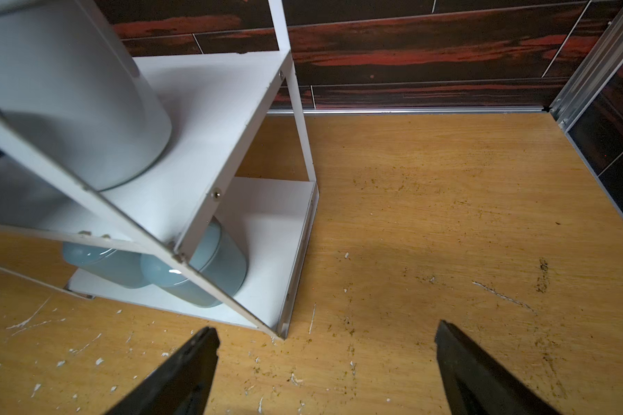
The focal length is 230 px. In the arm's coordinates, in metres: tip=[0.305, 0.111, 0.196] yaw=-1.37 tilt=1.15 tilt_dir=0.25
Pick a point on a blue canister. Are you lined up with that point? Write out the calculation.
Blue canister: pixel (219, 260)
Where the gripper would land if it went straight down: (341, 381)
Offset right in the picture: about -0.110 m
Offset up in the picture: about 0.082 m
Picture right, in the arm's axes = (cos(yaw), sin(yaw)) = (cos(-1.37), sin(-1.37)) = (0.199, -0.980)
Picture up, in the arm's axes = (-sin(yaw), cos(yaw)) = (0.980, 0.199)
Move = offset right * picture right + offset up * picture up = -0.110 * (0.199, -0.980) + 0.082 * (0.980, 0.199) = (0.058, 0.124) m
Goal = tip + move = (0.305, 0.111) + (0.058, 0.124) = (0.363, 0.235) m
Length of the move = sqrt(0.058^2 + 0.124^2) = 0.137 m
Lined up (within 0.02 m)? 0.137 >= 0.02, so no
